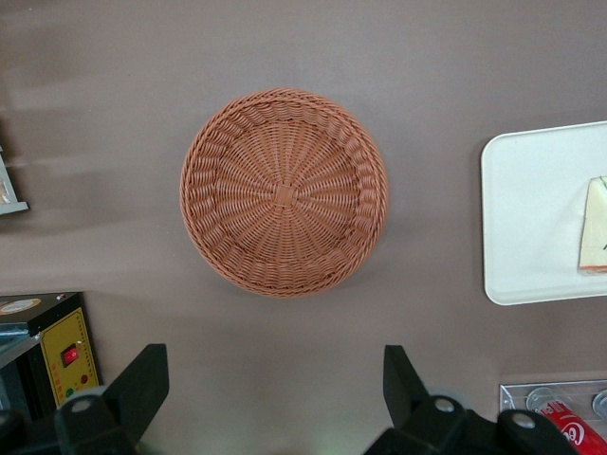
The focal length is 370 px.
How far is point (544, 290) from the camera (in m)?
0.576
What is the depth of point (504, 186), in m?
0.547
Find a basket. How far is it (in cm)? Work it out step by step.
Location: (285, 182)
Endpoints: (210, 119), (358, 266)
Apparent size = sqrt((358 - 210)^2 + (266 - 119)^2) = 209 px
Physical size ≈ 28.9 cm
Distance = focal length * physical size / apparent size = 370 * 28.9 / 209 = 51.2 cm
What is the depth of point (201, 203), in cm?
54.3
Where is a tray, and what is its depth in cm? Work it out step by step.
Location: (538, 171)
Endpoints: (544, 129), (544, 300)
Apparent size = 300 - 129 = 171 px
Physical size ≈ 26.3 cm
Distance = focal length * physical size / apparent size = 370 * 26.3 / 171 = 56.9 cm
